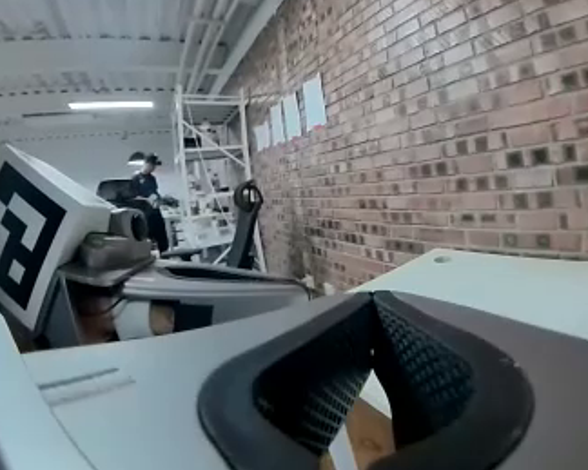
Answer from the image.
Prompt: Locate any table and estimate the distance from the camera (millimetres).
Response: column 548, row 300, 407 millimeters

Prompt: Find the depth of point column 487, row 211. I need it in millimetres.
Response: 692 millimeters.

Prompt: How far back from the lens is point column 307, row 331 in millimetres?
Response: 89 millimeters.

